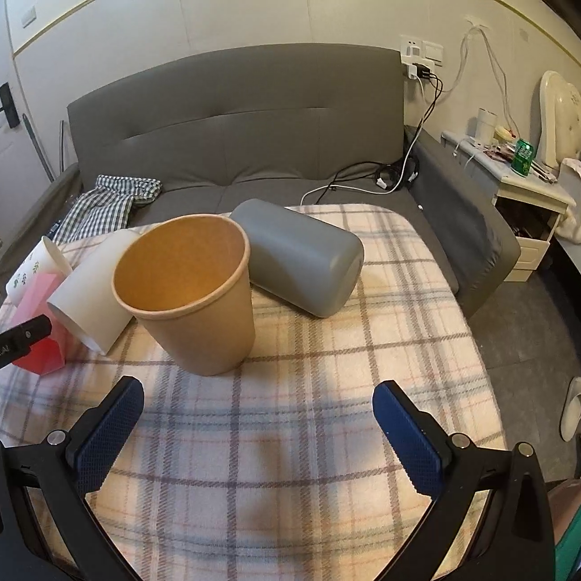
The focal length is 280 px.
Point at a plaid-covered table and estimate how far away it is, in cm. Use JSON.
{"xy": [305, 447], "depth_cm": 15.6}
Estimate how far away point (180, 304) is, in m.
0.21
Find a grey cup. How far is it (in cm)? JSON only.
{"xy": [299, 257], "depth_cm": 18.6}
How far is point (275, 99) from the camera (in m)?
0.64
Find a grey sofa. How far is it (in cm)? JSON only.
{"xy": [237, 134], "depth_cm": 72.5}
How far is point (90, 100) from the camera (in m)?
0.63
